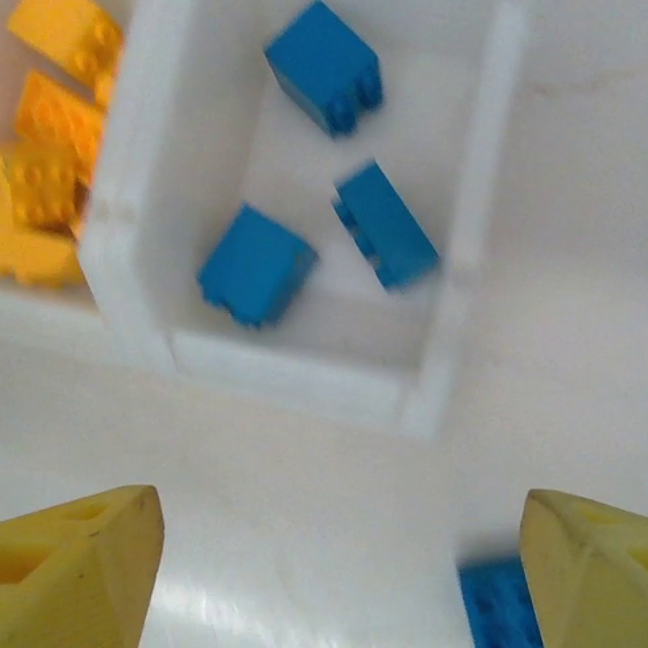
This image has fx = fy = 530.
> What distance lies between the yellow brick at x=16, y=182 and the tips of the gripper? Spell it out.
twenty-one centimetres
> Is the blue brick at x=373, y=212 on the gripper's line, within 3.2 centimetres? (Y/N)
Y
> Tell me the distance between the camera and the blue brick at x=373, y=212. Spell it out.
twenty-one centimetres
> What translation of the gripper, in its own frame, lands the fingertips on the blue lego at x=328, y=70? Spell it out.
one centimetre to the left, seven centimetres up, seventeen centimetres forward
